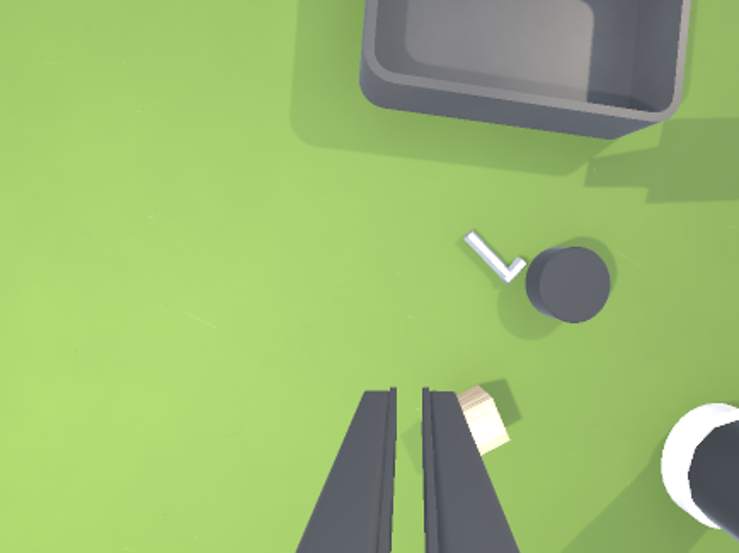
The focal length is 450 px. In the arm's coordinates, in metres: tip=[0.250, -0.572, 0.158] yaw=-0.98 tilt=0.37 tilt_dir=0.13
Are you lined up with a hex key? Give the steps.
Hex key: pixel (494, 259)
Where the gripper would land: (355, 296)
Error right in the picture ≈ 0.095 m
Error up in the picture ≈ 0.024 m
Picture right, in the arm's axes = (cos(yaw), sin(yaw)) = (cos(-0.98), sin(-0.98)) = (0.557, -0.830)
Picture up, in the arm's axes = (-sin(yaw), cos(yaw)) = (0.830, 0.557)
Move = error right · picture right + error up · picture up = 0.095 · (0.557, -0.830) + 0.024 · (0.830, 0.557) = (0.073, -0.065) m
Target = tip + move = (0.250, -0.572) + (0.073, -0.065) = (0.323, -0.637) m
Length of the move = √(0.073² + (-0.065)²) = 0.098 m
Lined up (within 0.02 m)? 0.098 ≥ 0.02, so no
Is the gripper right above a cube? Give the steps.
Cube: pixel (482, 419)
Where the gripper would land: (355, 296)
Error right in the picture ≈ 0.079 m
Error up in the picture ≈ -0.077 m
Picture right, in the arm's axes = (cos(yaw), sin(yaw)) = (cos(-0.98), sin(-0.98)) = (0.557, -0.830)
Picture up, in the arm's axes = (-sin(yaw), cos(yaw)) = (0.830, 0.557)
Move = error right · picture right + error up · picture up = 0.079 · (0.557, -0.830) + (-0.077) · (0.830, 0.557) = (-0.020, -0.108) m
Target = tip + move = (0.250, -0.572) + (-0.020, -0.108) = (0.230, -0.680) m
Length of the move = √((-0.020)² + (-0.108)²) = 0.110 m
Lined up (within 0.02 m)? 0.110 ≥ 0.02, so no
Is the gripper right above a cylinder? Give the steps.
Cylinder: pixel (567, 283)
Where the gripper would land: (355, 296)
Error right in the picture ≈ 0.140 m
Error up in the picture ≈ 0.010 m
Picture right, in the arm's axes = (cos(yaw), sin(yaw)) = (cos(-0.98), sin(-0.98)) = (0.557, -0.830)
Picture up, in the arm's axes = (-sin(yaw), cos(yaw)) = (0.830, 0.557)
Move = error right · picture right + error up · picture up = 0.140 · (0.557, -0.830) + 0.010 · (0.830, 0.557) = (0.086, -0.111) m
Target = tip + move = (0.250, -0.572) + (0.086, -0.111) = (0.336, -0.683) m
Length of the move = √(0.086² + (-0.111)²) = 0.140 m
Lined up (within 0.02 m)? 0.140 ≥ 0.02, so no
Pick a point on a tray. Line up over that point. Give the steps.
Tray: pixel (521, 5)
Where the gripper would land: (355, 296)
Error right in the picture ≈ 0.114 m
Error up in the picture ≈ 0.202 m
Picture right, in the arm's axes = (cos(yaw), sin(yaw)) = (cos(-0.98), sin(-0.98)) = (0.557, -0.830)
Picture up, in the arm's axes = (-sin(yaw), cos(yaw)) = (0.830, 0.557)
Move = error right · picture right + error up · picture up = 0.114 · (0.557, -0.830) + 0.202 · (0.830, 0.557) = (0.231, 0.018) m
Target = tip + move = (0.250, -0.572) + (0.231, 0.018) = (0.481, -0.554) m
Length of the move = √(0.231² + 0.018²) = 0.232 m
Lined up already (within 0.02 m)? 0.232 ≥ 0.02, so no
